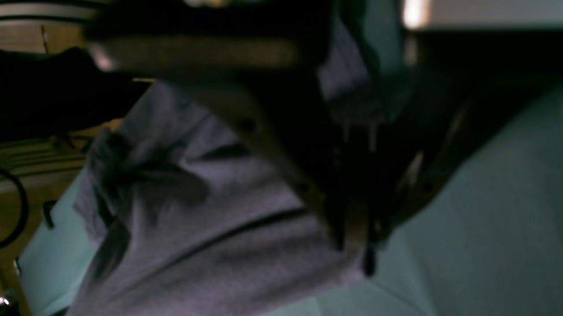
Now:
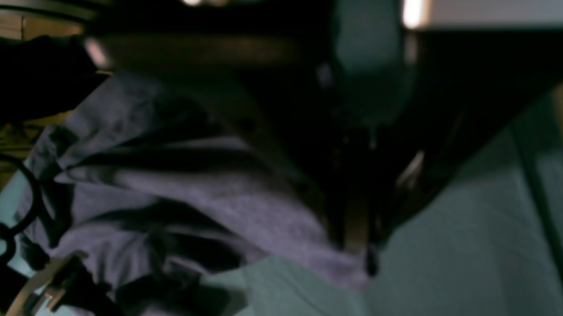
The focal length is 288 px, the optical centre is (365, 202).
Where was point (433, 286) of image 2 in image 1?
[487, 253]
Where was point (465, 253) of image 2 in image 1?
[521, 217]
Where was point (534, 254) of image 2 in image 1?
out of view
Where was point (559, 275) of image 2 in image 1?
out of view
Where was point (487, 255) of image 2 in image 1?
[547, 216]
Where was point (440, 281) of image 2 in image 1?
[494, 247]
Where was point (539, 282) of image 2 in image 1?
out of view
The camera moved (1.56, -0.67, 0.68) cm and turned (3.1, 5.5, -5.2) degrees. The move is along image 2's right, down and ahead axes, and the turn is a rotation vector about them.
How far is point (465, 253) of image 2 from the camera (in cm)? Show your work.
Match in image 1: (521, 217)
Lens distortion: too large to triangulate
Estimated depth ≈ 23.0 cm
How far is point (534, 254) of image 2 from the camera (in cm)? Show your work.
Match in image 1: out of view, so can't triangulate
Estimated depth ≈ 21.1 cm
